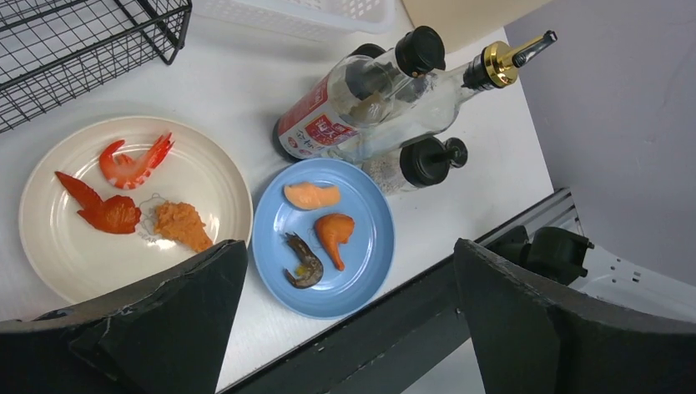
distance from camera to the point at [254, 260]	423 mm
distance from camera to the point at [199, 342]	105 mm
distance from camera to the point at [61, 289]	313 mm
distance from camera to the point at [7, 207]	321 mm
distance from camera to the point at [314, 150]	409 mm
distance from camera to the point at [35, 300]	322 mm
